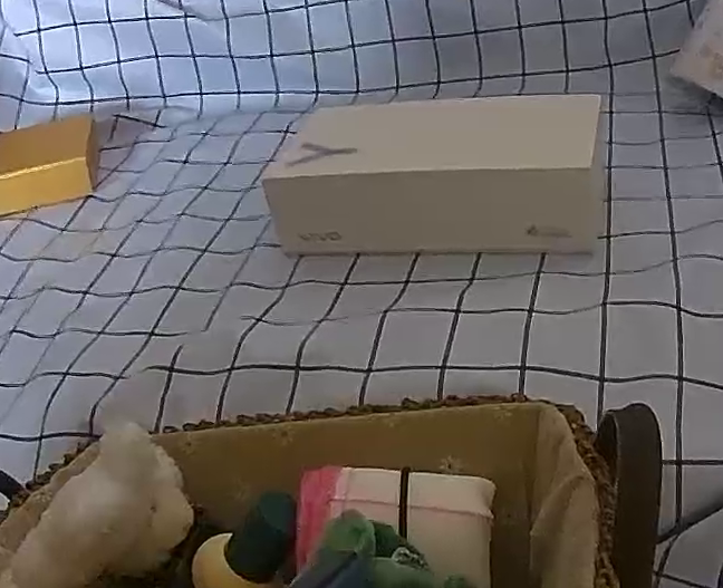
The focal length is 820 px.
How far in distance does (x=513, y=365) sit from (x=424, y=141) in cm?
14.9

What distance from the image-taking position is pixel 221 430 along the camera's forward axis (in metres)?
0.349

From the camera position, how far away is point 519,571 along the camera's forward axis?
11.48 inches

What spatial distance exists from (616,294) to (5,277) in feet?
1.253

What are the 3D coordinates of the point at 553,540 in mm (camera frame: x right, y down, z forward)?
(63, 82, 265)

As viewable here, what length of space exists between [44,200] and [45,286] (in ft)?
0.356

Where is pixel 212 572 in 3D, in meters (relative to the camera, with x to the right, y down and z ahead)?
(-0.059, 0.103, 0.300)

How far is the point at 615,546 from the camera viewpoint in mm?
201

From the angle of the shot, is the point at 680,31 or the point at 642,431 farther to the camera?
the point at 680,31

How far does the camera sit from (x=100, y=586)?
0.290m

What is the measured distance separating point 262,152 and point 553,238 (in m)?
0.256

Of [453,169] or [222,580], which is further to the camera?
[453,169]

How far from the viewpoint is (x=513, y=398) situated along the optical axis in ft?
1.054

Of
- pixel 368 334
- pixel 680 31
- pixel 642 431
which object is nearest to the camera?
pixel 642 431

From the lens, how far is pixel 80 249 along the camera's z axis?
52.7 cm

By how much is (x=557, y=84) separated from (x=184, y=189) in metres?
0.277

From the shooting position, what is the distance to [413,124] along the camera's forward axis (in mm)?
452

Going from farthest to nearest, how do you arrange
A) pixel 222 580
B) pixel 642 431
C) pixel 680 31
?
pixel 680 31 > pixel 222 580 > pixel 642 431

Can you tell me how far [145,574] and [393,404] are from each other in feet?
0.399

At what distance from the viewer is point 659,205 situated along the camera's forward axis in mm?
428

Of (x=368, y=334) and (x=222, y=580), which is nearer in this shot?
(x=222, y=580)

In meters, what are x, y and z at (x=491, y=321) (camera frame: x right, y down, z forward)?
(0.057, 0.012, 0.361)

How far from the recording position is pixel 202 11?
634mm
